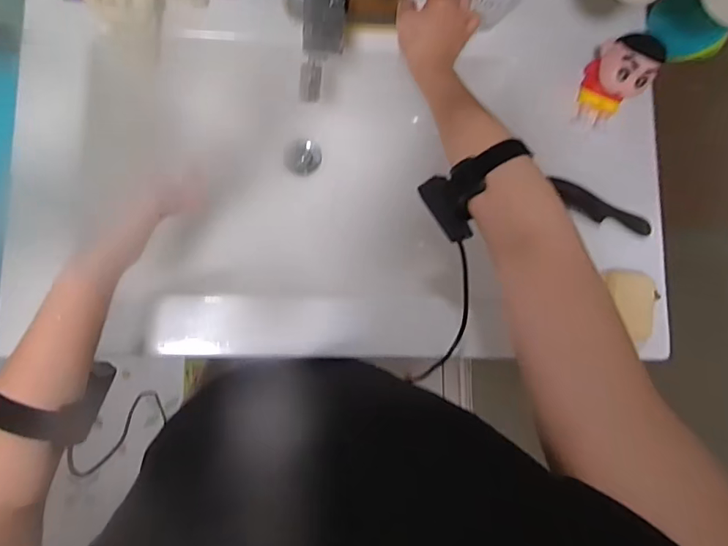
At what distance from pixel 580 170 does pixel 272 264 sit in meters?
0.450

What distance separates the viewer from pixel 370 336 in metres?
0.729

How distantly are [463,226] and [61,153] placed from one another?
47.7cm

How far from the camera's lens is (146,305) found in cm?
52.7

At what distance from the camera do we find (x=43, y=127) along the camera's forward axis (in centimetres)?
50.8

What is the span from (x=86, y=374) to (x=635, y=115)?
0.702 meters

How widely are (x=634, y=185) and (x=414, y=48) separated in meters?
0.364

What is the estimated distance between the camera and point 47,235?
0.526 m

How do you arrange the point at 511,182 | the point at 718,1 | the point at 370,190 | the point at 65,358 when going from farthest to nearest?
the point at 370,190 → the point at 718,1 → the point at 511,182 → the point at 65,358

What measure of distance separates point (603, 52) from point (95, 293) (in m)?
0.629

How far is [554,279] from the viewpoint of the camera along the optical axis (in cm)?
37.7

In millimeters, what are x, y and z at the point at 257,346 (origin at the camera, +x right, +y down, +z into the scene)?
(-164, 108, 715)

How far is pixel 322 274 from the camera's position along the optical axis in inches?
28.75

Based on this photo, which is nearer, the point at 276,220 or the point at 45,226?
the point at 45,226

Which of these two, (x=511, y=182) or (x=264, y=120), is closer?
(x=511, y=182)

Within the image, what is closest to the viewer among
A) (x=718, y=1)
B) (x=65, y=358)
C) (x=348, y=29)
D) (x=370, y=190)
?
(x=65, y=358)

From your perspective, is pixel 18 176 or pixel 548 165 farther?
pixel 548 165

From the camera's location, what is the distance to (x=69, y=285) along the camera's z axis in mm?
359

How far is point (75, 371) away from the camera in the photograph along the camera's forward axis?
369mm

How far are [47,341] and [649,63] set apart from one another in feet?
2.232

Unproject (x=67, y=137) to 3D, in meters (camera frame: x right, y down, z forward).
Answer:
(-0.363, -0.165, 0.525)

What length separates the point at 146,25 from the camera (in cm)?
51.1

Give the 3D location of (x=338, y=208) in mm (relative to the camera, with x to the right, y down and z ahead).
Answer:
(-42, -101, 715)
